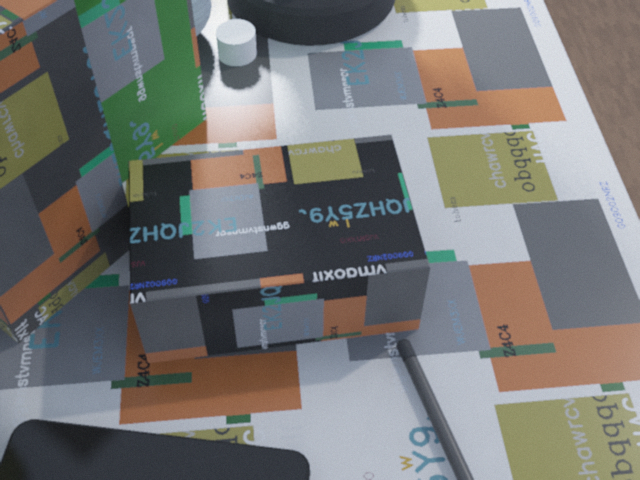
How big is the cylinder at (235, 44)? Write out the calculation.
Real size ≈ 3.5 cm
Edges: (233, 20), (238, 65)
Size in the image = sqrt((238 - 233)^2 + (65 - 20)^2) = 45 px
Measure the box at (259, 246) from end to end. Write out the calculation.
Real size ≈ 15.8 cm
Edges: (130, 263), (418, 227)
Size in the image = sqrt((418 - 130)^2 + (263 - 227)^2) = 290 px
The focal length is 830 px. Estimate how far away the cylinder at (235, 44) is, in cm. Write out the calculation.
Depth = focal length * real size / size in the image = 830 * 3.5 / 45 = 64.6 cm
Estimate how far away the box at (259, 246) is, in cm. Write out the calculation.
Depth = focal length * real size / size in the image = 830 * 15.8 / 290 = 45.2 cm
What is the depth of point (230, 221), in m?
0.461
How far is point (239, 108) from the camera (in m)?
0.610
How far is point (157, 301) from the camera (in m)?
0.430
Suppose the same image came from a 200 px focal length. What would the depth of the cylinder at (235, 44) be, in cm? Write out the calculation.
Depth = focal length * real size / size in the image = 200 * 3.5 / 45 = 15.6 cm
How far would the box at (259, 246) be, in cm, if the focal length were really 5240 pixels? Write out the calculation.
Depth = focal length * real size / size in the image = 5240 * 15.8 / 290 = 285.5 cm
